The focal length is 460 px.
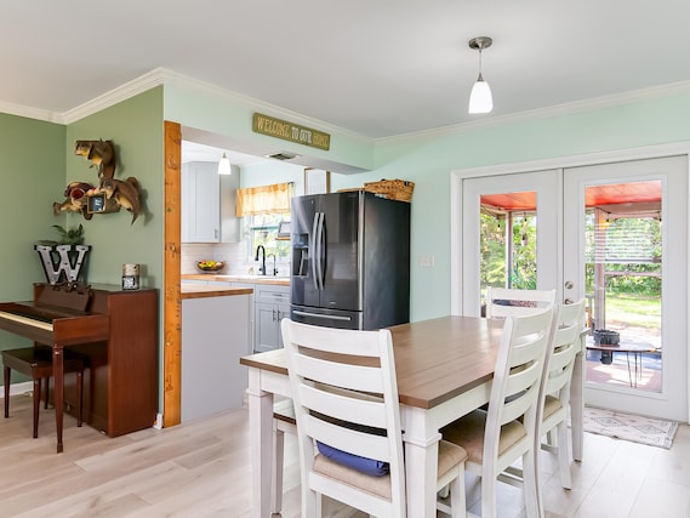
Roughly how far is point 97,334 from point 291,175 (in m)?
3.28

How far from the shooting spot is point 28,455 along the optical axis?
105 inches

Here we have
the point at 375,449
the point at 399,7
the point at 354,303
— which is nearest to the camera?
the point at 375,449

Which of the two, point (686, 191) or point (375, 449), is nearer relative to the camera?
point (375, 449)

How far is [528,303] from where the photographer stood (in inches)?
160

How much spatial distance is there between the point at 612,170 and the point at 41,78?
4.13 metres

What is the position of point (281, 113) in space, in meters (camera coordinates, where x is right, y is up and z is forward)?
(-0.51, 1.19, 3.79)

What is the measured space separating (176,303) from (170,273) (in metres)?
0.21

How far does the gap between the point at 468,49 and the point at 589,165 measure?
1574 mm

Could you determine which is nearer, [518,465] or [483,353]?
[483,353]

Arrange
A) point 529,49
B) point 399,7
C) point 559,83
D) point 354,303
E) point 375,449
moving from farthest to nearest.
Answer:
point 354,303 → point 559,83 → point 529,49 → point 399,7 → point 375,449

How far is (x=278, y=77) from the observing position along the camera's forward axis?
10.2 ft

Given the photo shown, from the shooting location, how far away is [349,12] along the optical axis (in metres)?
2.27

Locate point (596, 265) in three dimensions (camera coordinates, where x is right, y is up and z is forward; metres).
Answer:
(1.94, -0.05, 3.57)

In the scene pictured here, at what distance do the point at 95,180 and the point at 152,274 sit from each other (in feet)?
3.72

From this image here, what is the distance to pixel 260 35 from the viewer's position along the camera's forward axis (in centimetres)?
253

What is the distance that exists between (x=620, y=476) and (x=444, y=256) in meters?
2.26

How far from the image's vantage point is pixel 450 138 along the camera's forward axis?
4.26 m

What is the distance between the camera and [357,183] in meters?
4.93

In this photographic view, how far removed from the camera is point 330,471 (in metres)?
1.53

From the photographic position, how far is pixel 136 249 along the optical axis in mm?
3313

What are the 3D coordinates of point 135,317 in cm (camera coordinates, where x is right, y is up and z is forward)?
(-136, -38, 301)

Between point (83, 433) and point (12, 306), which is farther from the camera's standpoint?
point (12, 306)
